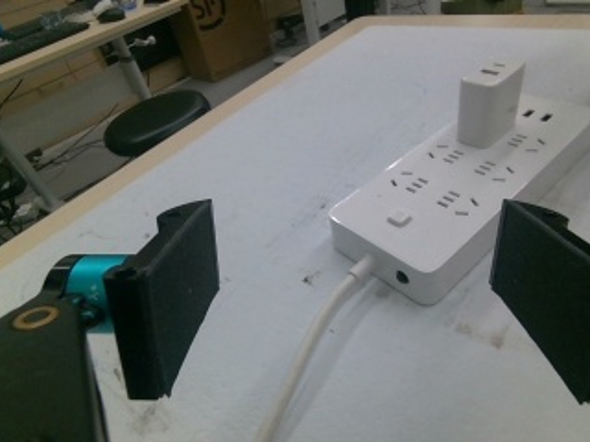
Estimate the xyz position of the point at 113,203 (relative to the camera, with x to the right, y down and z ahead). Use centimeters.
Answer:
(-17.4, -1.7, 39.4)

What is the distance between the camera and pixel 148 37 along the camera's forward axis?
5.600 ft

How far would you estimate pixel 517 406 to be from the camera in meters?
0.18

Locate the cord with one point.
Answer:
[310,343]

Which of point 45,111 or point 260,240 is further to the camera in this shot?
point 45,111

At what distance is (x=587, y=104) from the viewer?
0.35 metres

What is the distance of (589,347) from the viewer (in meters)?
0.07

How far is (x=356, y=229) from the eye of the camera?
0.25 m

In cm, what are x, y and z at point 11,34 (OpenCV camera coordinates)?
(-93.0, -61.7, 137.0)

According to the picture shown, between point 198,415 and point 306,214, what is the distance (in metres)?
0.16

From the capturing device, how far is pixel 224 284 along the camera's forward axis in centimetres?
28.0

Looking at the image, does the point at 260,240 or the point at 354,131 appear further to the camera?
the point at 354,131

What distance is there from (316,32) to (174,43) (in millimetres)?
934

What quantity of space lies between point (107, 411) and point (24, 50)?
1335mm

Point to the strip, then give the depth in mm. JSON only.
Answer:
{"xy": [467, 190], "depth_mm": 253}

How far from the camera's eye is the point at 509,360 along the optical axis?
0.642 feet

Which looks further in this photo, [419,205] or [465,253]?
[419,205]

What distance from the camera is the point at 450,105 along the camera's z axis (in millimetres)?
399

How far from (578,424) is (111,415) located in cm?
23.2
